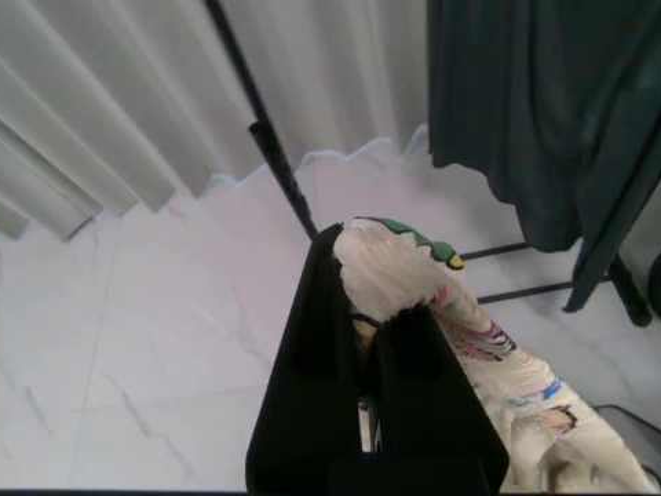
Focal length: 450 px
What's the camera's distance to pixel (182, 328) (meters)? 1.39
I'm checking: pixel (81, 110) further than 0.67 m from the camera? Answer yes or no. Yes
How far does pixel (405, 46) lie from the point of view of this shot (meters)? 1.26
